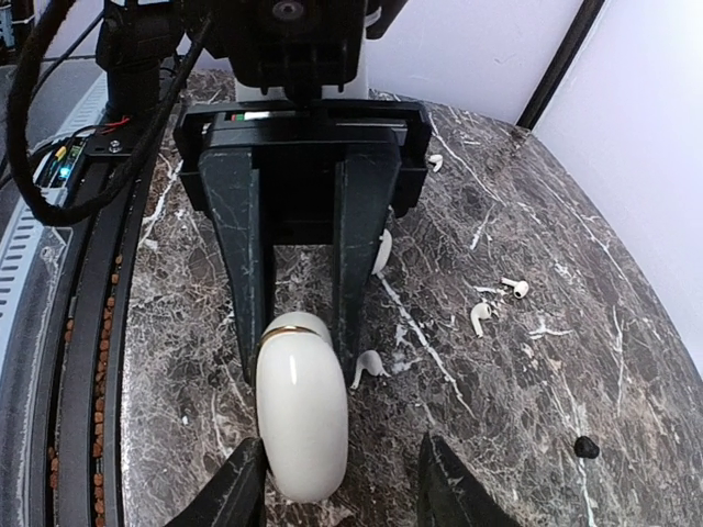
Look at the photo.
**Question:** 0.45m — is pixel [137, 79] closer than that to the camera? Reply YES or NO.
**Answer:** YES

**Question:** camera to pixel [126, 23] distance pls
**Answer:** Around 0.258m

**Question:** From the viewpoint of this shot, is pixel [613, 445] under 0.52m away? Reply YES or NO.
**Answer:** YES

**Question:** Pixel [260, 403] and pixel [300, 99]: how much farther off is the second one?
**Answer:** Around 0.042m

